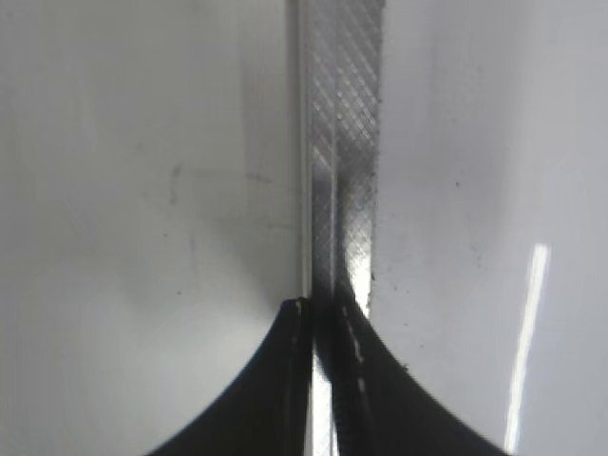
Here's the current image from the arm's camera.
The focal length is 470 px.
1. From this vantage point, how far off is the spot at pixel (79, 24)?
0.097 m
2. Of the spot at pixel (75, 213) and the spot at pixel (452, 312), which sits deeper in the scene?
the spot at pixel (452, 312)
3. Estimate how far from the lens the spot at pixel (519, 404) is.
0.147 m
4. The spot at pixel (519, 404) and the spot at pixel (79, 24): distance?
0.158 m
5. What distance separates the spot at pixel (556, 41) from the camera?
0.111 m
